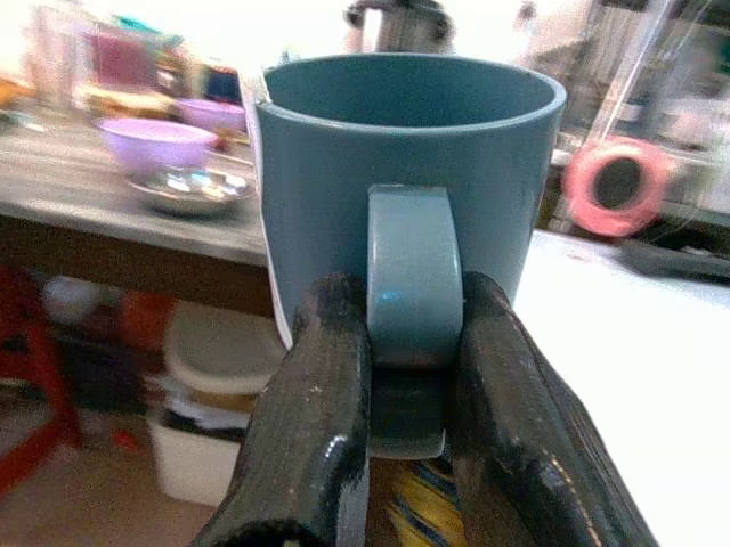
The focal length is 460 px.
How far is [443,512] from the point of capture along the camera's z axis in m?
0.753

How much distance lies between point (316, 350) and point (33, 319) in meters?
0.982

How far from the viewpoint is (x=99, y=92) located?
2.733ft

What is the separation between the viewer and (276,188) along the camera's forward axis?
103 mm

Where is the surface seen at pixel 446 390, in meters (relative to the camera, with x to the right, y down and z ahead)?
(0.014, 0.021, 0.078)

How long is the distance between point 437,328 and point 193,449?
938 millimetres

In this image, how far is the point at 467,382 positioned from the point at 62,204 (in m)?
0.573

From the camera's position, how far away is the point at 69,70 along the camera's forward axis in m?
0.856

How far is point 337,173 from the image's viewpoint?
3.46 inches

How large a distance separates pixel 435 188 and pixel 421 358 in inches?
1.28

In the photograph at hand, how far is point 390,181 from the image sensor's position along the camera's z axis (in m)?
0.087

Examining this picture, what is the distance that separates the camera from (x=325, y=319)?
7.4cm

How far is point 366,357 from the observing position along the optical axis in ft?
0.227

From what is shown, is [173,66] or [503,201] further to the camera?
[173,66]

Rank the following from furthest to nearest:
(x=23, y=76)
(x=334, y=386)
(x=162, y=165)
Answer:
(x=23, y=76) → (x=162, y=165) → (x=334, y=386)

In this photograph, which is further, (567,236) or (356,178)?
(567,236)

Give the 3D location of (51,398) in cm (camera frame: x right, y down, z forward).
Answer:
(-63.3, 26.5, 93.2)

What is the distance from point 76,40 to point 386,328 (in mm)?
1021

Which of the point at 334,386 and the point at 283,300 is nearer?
the point at 334,386

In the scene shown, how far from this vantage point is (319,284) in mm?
89

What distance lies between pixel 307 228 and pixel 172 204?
0.468m

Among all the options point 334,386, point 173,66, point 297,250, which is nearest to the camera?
point 334,386

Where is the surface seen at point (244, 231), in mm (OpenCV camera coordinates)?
(-132, -40, 509)
